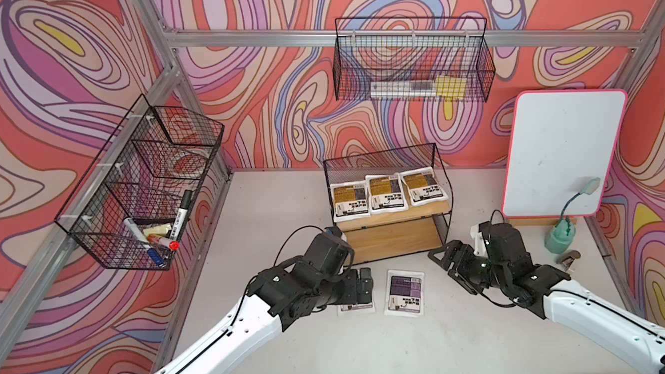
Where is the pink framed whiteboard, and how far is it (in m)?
(553, 150), 0.963 m
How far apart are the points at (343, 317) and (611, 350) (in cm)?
58.1
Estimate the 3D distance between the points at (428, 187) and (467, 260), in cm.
25.5
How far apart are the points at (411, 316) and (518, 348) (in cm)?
25.8
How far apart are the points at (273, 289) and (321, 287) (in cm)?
9.6
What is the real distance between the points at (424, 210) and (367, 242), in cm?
20.9
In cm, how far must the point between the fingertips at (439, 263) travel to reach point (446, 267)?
9.0
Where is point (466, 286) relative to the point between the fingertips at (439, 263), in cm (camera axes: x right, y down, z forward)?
4.6, 3.5, -7.6
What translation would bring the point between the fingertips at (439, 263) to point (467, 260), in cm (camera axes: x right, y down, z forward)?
4.4, -2.2, -9.0
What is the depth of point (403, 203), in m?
0.909
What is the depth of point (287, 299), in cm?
51.2
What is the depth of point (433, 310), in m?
0.917
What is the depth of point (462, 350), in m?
0.857
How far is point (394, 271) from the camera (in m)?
0.974
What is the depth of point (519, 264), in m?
0.649
